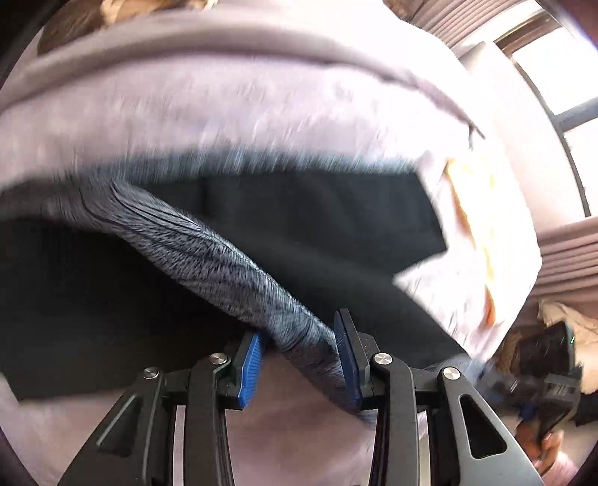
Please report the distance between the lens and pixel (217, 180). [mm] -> around 180 millimetres
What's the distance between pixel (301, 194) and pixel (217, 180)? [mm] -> around 74 millimetres
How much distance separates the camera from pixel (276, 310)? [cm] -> around 10.9 centimetres
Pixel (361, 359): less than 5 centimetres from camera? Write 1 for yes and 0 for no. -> 0
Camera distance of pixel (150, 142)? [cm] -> around 17.0 centimetres
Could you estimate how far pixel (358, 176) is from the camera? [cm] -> around 23.4 centimetres
